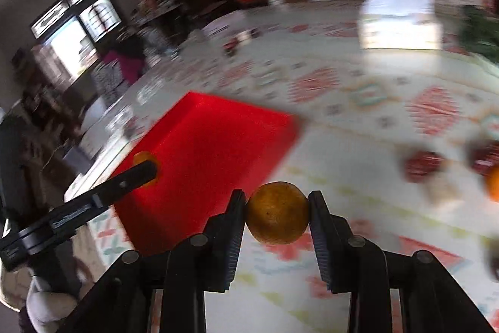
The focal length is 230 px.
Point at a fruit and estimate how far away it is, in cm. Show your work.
Pixel: (277, 207)
Opposite edges: (277, 181), (277, 244)
Size in pixels = 244 - 181 = 63 px
Physical size ≈ 3.0 cm
Distance = focal length · physical size / size in pixels = 230 · 3.0 / 63 = 11.0 cm
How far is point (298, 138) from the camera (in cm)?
27.3
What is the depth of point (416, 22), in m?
0.28
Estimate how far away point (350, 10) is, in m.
0.51
